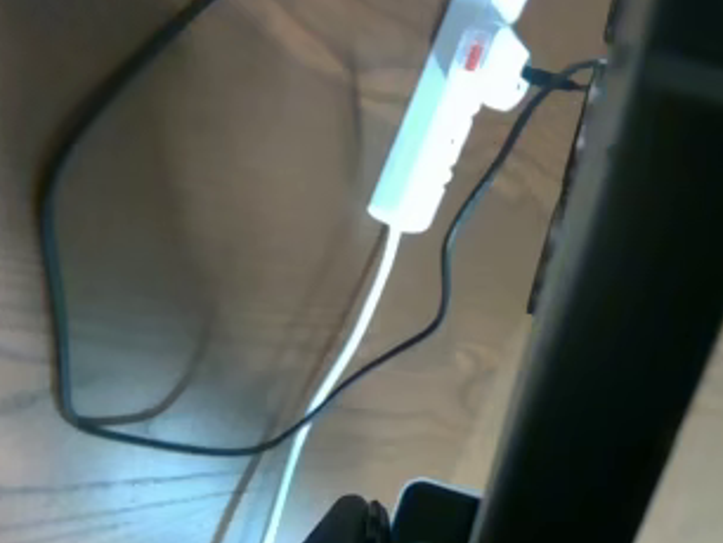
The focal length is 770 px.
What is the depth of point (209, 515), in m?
0.505
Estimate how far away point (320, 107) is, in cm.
44.2
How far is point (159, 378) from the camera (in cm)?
41.1
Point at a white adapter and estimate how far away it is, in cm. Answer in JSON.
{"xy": [480, 55], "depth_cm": 48.7}
